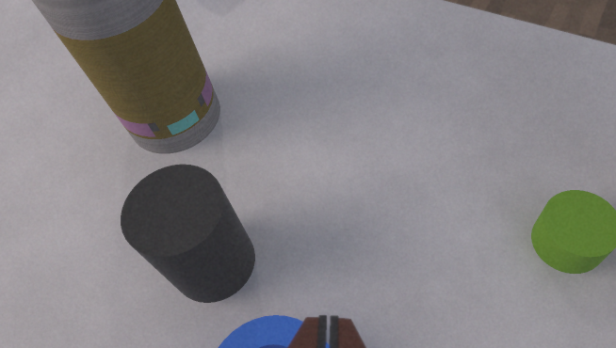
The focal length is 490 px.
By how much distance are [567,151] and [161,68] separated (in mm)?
223

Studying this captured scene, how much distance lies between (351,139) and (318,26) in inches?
3.99

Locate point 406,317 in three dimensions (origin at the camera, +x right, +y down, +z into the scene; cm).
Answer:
(4.7, 6.9, 23.1)

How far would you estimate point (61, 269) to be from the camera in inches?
10.61

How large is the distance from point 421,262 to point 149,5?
0.585 feet

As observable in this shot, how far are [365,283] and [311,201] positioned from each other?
56 mm

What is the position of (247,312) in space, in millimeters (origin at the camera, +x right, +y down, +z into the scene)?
(-30, 69, 243)

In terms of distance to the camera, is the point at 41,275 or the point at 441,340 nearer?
the point at 441,340

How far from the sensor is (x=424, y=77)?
1.016 feet

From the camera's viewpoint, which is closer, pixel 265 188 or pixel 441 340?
pixel 441 340

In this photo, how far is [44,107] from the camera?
337 millimetres

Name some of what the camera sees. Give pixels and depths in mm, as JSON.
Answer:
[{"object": "cylinder", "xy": [188, 232], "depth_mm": 202}, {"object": "cap", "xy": [576, 231], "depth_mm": 220}, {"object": "bottle", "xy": [130, 46], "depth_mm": 234}]

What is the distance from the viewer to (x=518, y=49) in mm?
312

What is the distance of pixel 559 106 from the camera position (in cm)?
28.5

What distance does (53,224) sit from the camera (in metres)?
0.286

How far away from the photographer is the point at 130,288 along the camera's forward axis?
25.8 centimetres

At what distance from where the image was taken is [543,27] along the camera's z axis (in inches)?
12.59
